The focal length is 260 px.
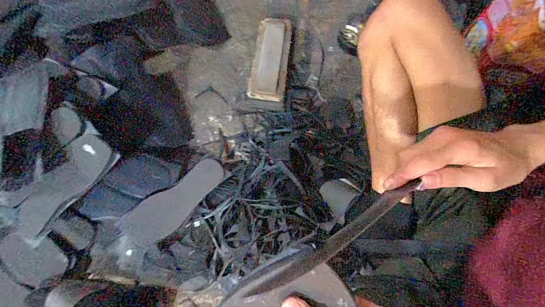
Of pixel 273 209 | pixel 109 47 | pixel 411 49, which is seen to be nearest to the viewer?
pixel 411 49

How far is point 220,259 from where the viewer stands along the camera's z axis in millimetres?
540

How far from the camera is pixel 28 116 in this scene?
1.606ft

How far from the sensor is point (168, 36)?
68.8 cm

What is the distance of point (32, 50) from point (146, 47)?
0.225m

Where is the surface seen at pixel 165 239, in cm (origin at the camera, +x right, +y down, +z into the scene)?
(-23.5, 18.9, 57.2)

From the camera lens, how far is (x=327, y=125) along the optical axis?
64.2 cm

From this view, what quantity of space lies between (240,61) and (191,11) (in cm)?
19.6

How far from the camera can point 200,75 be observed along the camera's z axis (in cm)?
69.1

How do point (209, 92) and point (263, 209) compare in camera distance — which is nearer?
point (263, 209)

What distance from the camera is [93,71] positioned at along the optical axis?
1.922ft

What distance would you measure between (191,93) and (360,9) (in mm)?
552

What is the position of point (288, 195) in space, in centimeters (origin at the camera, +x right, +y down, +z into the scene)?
(3.4, 9.0, 55.3)

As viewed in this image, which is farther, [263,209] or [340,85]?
[340,85]

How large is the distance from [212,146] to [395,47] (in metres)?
0.445

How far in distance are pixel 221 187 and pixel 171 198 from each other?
114 millimetres

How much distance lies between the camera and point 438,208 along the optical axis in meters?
0.377

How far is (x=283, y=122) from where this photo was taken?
63.5cm

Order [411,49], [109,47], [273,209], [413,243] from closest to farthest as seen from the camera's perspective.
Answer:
1. [413,243]
2. [411,49]
3. [273,209]
4. [109,47]

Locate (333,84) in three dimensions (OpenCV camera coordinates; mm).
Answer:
(163, -181, 689)

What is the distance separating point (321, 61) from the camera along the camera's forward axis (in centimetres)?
70.4

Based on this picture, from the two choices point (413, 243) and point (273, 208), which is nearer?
point (413, 243)

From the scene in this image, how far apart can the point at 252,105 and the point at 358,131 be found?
0.890 feet
